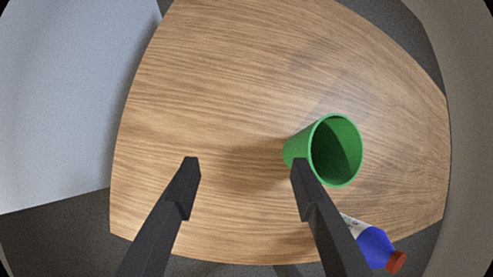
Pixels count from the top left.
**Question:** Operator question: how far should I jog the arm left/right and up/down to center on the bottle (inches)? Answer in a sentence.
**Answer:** To line the gripper up with the bottle, it should move 6.5 inches right and 4.3 inches down.

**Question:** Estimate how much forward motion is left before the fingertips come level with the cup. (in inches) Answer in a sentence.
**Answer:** The approach-axis offset between the TCP and the cup is 4.1 inches.

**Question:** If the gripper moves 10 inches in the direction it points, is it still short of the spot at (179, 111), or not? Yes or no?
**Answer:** no

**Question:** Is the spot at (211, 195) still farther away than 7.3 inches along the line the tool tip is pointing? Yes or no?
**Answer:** no

